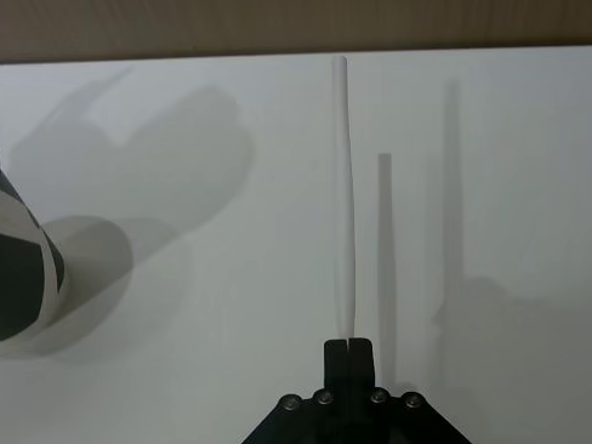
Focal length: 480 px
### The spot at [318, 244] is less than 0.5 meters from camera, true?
yes

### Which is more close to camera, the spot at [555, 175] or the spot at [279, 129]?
Pretty sure it's the spot at [555, 175].

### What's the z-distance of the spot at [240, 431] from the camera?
0.212 meters from the camera.

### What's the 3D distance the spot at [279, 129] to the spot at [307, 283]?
Just about 0.125 meters.

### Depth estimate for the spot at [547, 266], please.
0.240 meters.

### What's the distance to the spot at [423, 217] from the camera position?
About 0.269 meters.

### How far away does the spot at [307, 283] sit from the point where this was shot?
Looks like 0.253 meters.

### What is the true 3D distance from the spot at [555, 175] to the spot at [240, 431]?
Around 0.226 meters.

